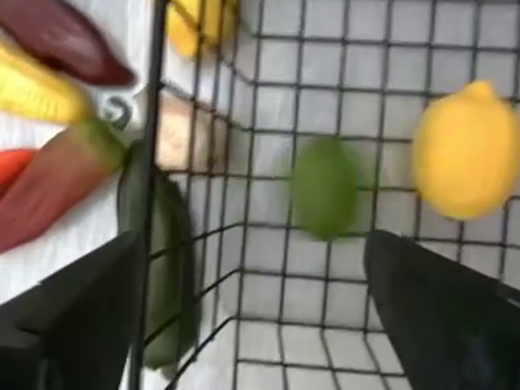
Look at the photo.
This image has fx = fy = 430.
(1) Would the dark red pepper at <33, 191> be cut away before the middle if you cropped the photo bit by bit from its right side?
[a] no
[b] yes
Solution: [a]
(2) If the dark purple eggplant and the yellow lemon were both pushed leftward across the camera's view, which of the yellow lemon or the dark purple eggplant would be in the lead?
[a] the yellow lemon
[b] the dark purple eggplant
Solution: [b]
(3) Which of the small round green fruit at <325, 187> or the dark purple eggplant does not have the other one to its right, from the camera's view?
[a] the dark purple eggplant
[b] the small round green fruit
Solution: [b]
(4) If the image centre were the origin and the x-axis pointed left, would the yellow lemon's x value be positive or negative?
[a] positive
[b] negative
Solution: [b]
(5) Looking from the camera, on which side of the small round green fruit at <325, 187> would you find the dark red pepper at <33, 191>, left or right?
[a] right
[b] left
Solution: [b]
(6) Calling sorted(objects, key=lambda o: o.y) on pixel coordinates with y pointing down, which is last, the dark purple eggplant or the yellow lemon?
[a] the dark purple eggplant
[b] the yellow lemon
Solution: [b]
